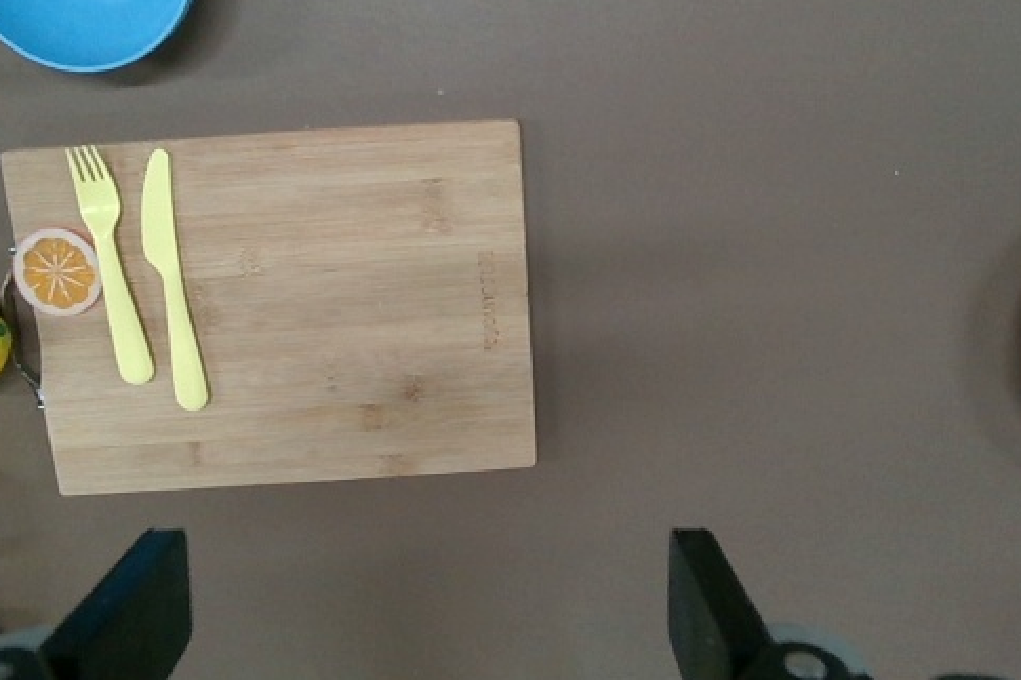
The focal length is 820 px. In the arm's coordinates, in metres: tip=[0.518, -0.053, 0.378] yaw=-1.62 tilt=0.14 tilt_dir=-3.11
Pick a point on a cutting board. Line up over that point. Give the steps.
Cutting board: pixel (356, 260)
Spot straight below the gripper: (459, 207)
Error right in the image ~ -0.068 m
Error up in the image ~ -0.032 m
Image right, in the arm's axes = (cos(yaw), sin(yaw)) = (cos(-1.62), sin(-1.62)) = (-0.049, -0.999)
Image up, in the arm's axes = (-sin(yaw), cos(yaw)) = (0.999, -0.049)
Move = error right * image right + error up * image up = -0.068 * (-0.049, -0.999) + (-0.032) * (0.999, -0.049) = (-0.029, 0.070) m
Goal = tip + move = (0.518, -0.053) + (-0.029, 0.070) = (0.489, 0.017) m
Length of the move = sqrt((-0.029)**2 + 0.070**2) = 0.076 m
Already lined up (within 0.02 m)? 0.076 >= 0.02, so no
